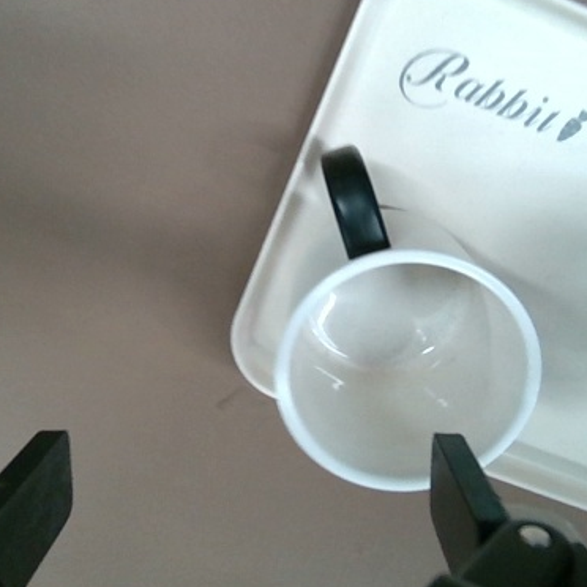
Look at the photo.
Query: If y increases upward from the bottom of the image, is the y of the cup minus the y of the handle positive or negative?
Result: negative
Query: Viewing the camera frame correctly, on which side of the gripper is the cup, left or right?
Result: right
